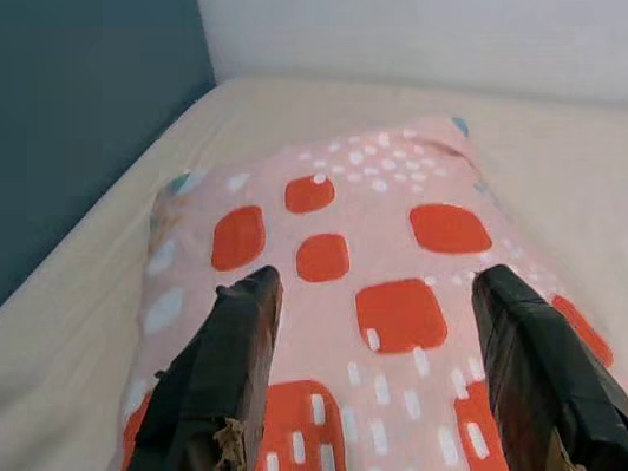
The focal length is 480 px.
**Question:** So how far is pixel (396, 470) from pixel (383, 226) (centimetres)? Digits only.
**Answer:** 17.2

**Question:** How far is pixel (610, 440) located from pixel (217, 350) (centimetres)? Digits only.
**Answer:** 5.6

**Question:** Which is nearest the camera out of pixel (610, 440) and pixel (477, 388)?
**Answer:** pixel (610, 440)

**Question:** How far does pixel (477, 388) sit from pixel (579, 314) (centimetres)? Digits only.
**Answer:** 10.9

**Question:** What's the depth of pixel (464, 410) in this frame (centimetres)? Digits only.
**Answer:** 24.3

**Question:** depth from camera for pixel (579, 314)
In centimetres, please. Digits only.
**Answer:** 30.9

